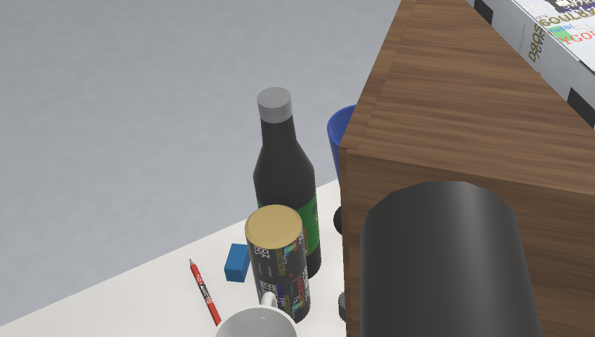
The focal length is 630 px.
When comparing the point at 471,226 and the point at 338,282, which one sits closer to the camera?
the point at 471,226

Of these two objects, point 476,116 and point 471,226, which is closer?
point 471,226

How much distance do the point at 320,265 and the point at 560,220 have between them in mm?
393

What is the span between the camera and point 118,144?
7.639 feet

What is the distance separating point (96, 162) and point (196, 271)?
5.520 ft

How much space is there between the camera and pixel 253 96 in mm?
2478

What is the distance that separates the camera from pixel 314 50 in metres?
2.679

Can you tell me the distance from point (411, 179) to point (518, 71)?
0.359 feet

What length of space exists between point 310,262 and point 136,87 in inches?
81.30

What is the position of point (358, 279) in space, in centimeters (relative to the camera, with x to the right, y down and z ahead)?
(4.1, 7.5, 43.1)

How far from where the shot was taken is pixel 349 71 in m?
2.548

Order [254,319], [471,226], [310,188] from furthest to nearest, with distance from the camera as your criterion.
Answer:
[310,188]
[254,319]
[471,226]

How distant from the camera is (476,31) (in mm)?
431

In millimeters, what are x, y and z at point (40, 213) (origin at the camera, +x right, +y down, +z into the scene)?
(-854, 148, 2106)

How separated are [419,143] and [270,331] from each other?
290 millimetres

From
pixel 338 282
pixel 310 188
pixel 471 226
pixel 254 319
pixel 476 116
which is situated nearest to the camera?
pixel 471 226

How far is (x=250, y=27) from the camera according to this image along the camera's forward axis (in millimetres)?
2853

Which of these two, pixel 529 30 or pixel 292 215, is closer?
pixel 529 30

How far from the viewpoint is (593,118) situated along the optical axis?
350 millimetres

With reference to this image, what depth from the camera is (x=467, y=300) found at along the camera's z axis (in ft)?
0.678

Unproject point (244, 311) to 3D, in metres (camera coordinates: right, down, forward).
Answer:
(-0.046, 0.124, 0.552)

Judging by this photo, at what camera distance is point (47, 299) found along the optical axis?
6.065 feet

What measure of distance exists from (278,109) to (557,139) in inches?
10.02
